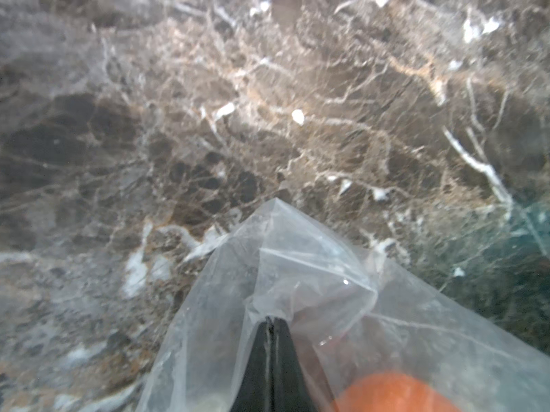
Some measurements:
closer one? the point at column 146, row 255 / the point at column 325, row 49 point at column 146, row 255
What depth would a depth sensor at the camera report for the point at column 516, row 276? (Unit: centimeters) Just the number. 16.9
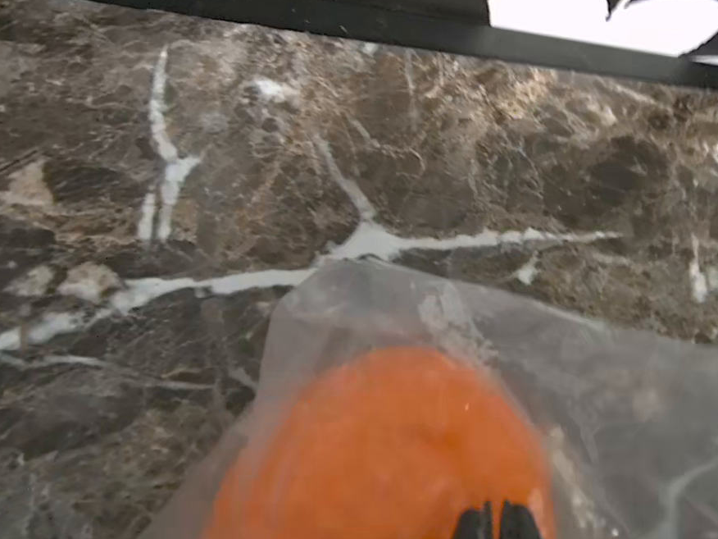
What depth would a depth sensor at the camera report for the point at column 179, row 121? (Unit: centimeters) Just the number. 20.7
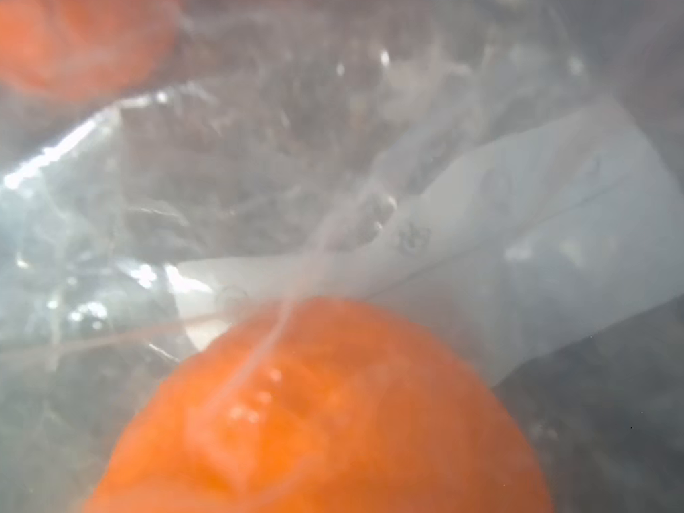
What depth would a depth sensor at the camera report for the point at column 658, row 231? (Unit: centimeters) Just the number. 11.8
